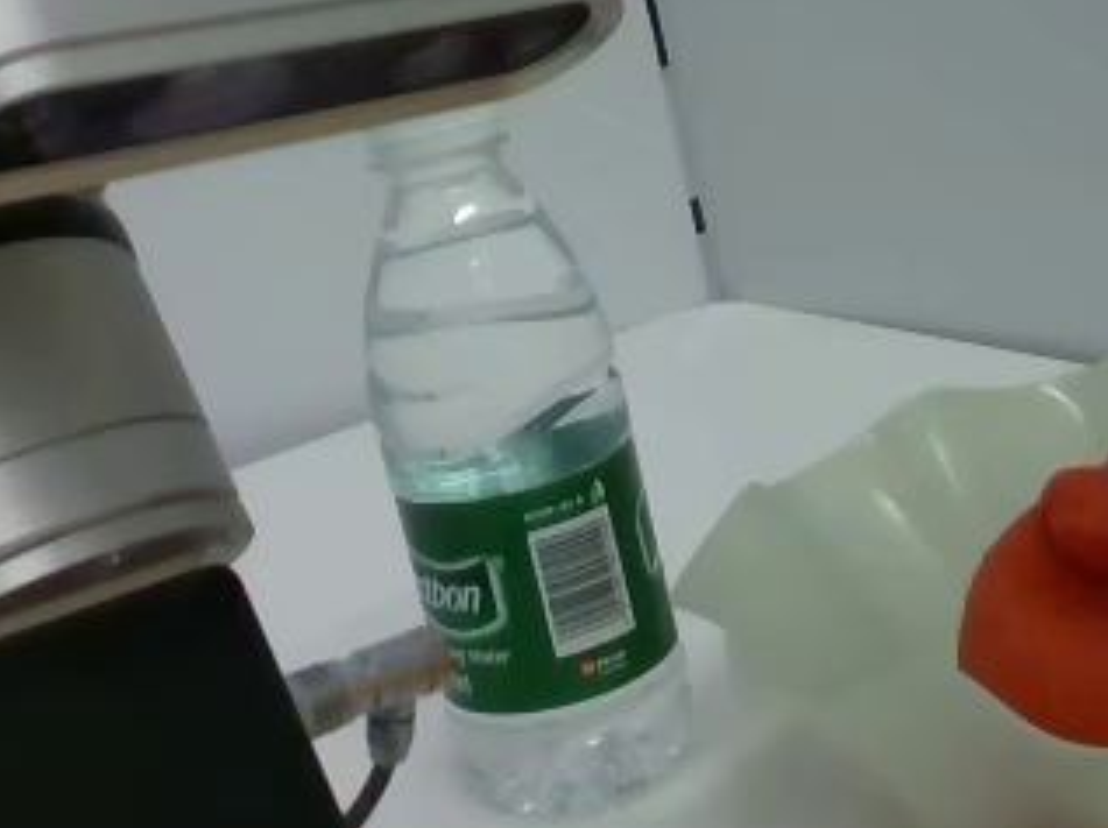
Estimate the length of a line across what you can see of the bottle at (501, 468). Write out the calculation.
Physical span ~ 5.7 cm
Edge pixels: (396, 493), (630, 438)
Apparent span = sqrt((630 - 396)**2 + (493 - 438)**2) = 240 px
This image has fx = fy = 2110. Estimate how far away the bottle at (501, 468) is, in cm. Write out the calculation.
Distance = focal length * physical span / apparent span = 2110 * 5.7 / 240 = 50.1 cm
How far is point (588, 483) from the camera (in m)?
0.50
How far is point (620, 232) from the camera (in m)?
0.97
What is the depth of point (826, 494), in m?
0.55
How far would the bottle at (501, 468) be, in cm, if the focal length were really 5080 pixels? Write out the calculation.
Distance = focal length * physical span / apparent span = 5080 * 5.7 / 240 = 120.7 cm
